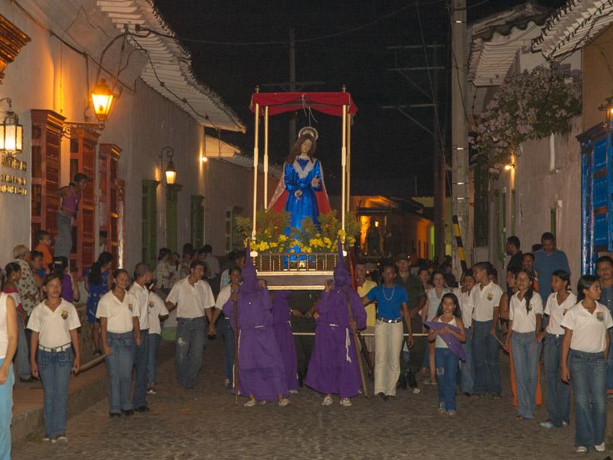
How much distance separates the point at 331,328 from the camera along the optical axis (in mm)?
13670

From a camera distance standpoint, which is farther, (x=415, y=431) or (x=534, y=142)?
(x=534, y=142)

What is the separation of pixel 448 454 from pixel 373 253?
24711 mm

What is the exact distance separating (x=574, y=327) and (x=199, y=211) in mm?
20391

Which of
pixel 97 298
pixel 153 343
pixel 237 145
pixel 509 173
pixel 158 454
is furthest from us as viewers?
pixel 237 145

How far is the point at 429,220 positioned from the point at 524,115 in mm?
58553

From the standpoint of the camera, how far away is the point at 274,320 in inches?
575

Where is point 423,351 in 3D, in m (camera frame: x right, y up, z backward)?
(1.74, -1.80, -15.63)

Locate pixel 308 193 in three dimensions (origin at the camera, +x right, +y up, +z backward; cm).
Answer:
(2, 54, -1558)

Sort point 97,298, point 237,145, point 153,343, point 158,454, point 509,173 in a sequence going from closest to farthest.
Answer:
point 158,454
point 153,343
point 97,298
point 509,173
point 237,145

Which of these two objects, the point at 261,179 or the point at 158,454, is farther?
the point at 261,179

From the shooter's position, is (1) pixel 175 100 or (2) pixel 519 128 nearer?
(2) pixel 519 128

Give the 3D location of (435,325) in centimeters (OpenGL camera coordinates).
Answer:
(155, -115, -1257)

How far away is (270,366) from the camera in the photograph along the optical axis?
13.1 meters

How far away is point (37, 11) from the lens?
14.5m

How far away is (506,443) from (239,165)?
26514 millimetres

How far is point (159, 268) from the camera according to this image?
2166 centimetres

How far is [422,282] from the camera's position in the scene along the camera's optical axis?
622 inches

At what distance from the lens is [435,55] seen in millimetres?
34415

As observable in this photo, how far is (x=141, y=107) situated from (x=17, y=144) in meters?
9.76

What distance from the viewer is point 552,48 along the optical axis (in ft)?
54.7

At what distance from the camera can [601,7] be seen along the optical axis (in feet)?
44.6

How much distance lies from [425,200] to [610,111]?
213ft
